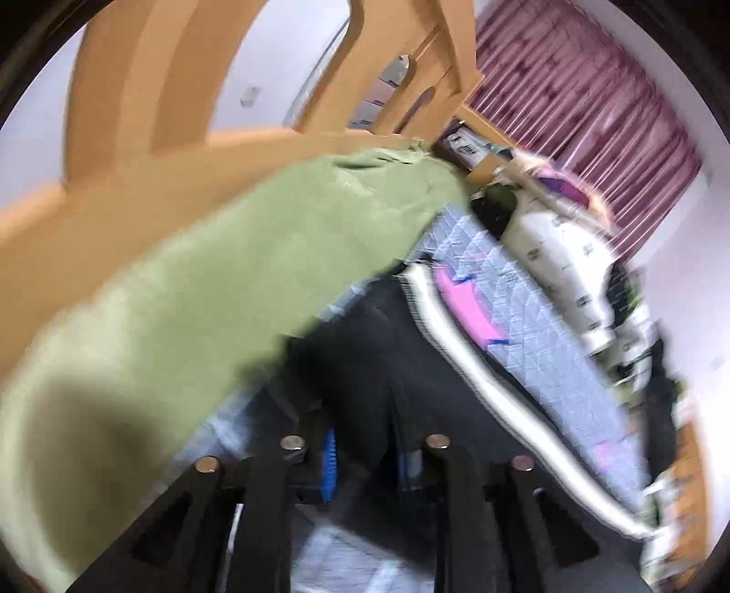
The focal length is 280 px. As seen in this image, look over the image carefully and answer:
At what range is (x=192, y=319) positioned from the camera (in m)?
0.124

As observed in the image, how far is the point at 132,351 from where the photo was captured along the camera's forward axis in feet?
0.309

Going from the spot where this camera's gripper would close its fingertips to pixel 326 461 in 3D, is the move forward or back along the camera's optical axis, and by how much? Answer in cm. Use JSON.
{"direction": "back", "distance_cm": 5.5}

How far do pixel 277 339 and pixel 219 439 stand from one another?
0.223ft

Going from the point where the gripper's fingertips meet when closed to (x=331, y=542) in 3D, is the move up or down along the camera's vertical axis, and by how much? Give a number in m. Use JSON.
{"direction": "down", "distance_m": 0.074}

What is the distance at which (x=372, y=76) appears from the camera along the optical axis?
0.264 m

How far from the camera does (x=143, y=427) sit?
0.081 metres

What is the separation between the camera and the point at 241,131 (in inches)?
7.51

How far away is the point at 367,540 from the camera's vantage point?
11.2 centimetres

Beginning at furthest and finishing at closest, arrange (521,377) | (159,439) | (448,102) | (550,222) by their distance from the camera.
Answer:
(448,102) → (550,222) → (521,377) → (159,439)

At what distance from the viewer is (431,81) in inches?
16.94

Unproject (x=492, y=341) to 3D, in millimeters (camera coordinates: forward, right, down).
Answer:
(323, 164, 31)

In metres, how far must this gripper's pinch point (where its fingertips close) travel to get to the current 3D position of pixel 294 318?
0.069

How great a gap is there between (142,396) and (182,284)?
2.57 inches

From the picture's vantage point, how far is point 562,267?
0.509 metres

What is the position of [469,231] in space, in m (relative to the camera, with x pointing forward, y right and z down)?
(0.486, 0.205, -0.161)

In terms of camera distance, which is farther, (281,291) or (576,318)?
(576,318)

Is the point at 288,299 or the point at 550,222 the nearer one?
the point at 288,299

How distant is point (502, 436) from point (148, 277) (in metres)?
0.283

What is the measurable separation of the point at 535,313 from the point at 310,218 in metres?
0.457

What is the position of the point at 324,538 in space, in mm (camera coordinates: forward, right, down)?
(103, -17, 106)

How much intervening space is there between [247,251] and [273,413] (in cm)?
11.2

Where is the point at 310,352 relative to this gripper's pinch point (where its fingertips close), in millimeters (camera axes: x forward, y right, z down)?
(17, -26, -16)

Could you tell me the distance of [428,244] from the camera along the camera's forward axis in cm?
37.3

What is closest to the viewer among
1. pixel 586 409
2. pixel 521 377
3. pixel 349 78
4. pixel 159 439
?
pixel 159 439

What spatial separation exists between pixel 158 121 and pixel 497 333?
1.346ft

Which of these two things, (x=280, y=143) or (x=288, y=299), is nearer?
(x=288, y=299)
